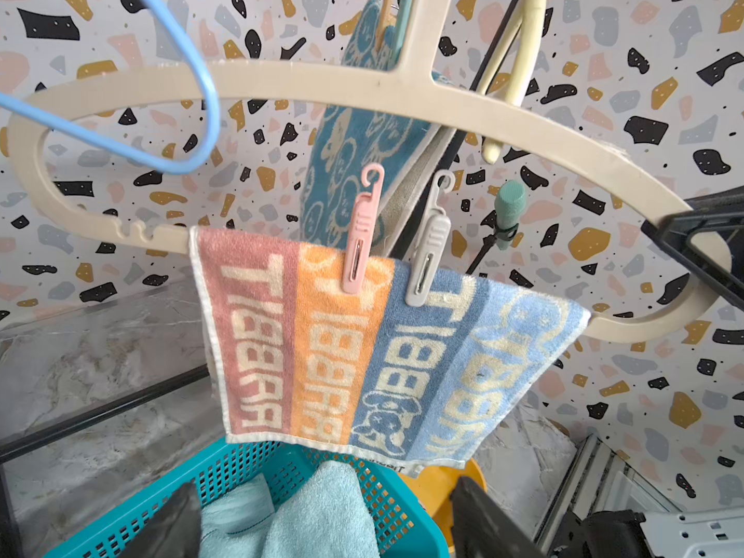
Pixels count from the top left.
How far is the grey clothespin near <428, 244> from where the fingertips are? Round it. Distance from the fingertips to the grey clothespin near <428, 244>: 16 centimeters.
how far away is the pink clothespin near <360, 234> from the camera in this shot
Round it. In this image, the depth of the pink clothespin near <360, 234> is roughly 21 centimeters.
